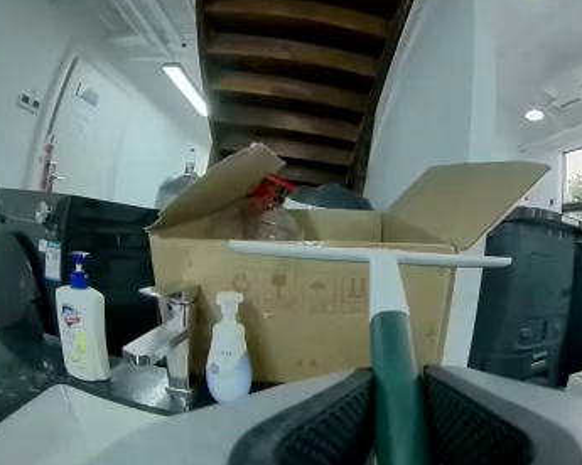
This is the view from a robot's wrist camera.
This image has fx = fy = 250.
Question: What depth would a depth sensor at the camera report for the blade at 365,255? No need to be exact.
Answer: Roughly 0.15 m.

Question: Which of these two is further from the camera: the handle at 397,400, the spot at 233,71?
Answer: The spot at 233,71.

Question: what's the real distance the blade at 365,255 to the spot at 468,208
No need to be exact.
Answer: Roughly 0.42 m.

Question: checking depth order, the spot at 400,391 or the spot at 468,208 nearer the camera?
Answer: The spot at 400,391.

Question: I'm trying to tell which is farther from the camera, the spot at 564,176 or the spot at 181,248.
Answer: The spot at 564,176.

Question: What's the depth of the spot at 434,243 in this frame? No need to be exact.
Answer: Roughly 0.45 m.

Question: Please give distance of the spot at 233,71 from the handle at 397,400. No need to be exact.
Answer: Roughly 2.16 m.

